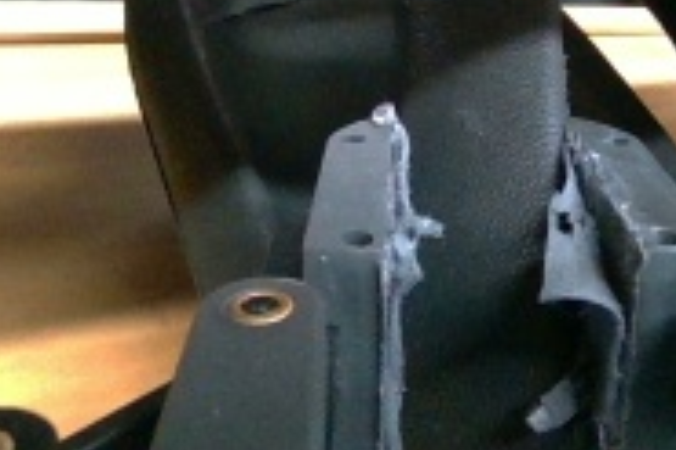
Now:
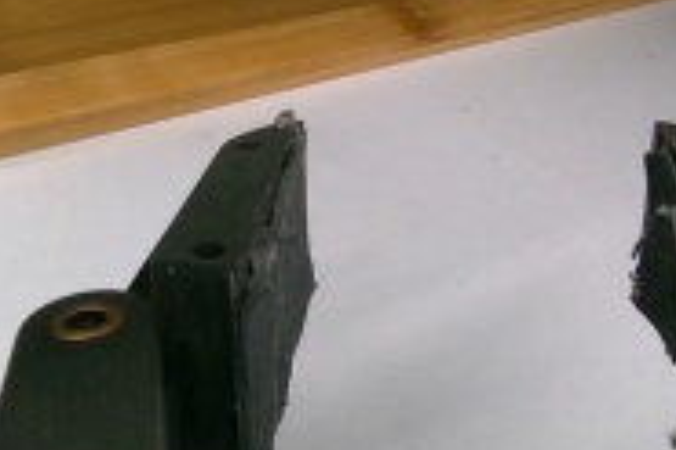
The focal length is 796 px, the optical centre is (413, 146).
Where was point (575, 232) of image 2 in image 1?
out of view
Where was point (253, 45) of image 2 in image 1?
out of view
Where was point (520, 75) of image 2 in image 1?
out of view
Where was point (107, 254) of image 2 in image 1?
out of view
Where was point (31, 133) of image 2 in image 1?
out of view
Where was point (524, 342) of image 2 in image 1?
out of view
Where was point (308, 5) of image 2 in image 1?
out of view
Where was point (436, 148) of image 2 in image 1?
out of view
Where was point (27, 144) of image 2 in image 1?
out of view
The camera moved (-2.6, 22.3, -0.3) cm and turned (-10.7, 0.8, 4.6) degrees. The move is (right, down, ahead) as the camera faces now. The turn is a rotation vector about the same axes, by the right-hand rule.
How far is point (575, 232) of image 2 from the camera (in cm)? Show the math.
Same point in image 1: out of view, so can't triangulate
Depth by eye ≈ 21.9 cm
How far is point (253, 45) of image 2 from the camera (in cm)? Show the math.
Same point in image 1: out of view, so can't triangulate
Depth by eye ≈ 23.7 cm
